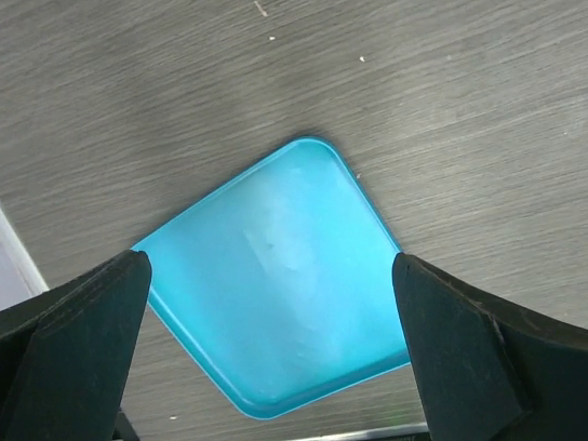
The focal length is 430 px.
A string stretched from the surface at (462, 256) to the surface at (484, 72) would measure 119 millimeters.
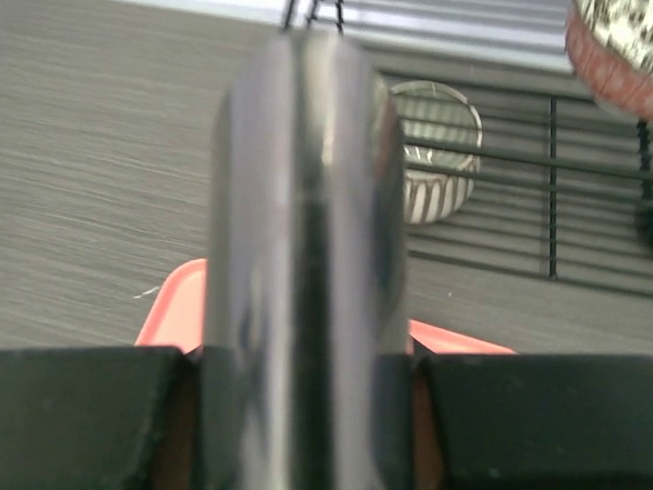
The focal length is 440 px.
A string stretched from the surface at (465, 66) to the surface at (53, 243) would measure 437 millimeters.
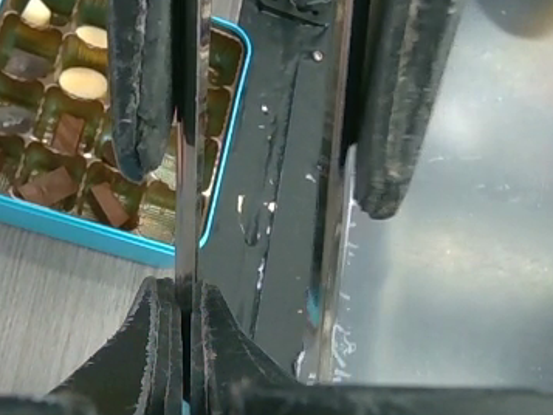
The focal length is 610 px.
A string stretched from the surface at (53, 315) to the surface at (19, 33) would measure 205 millimeters.
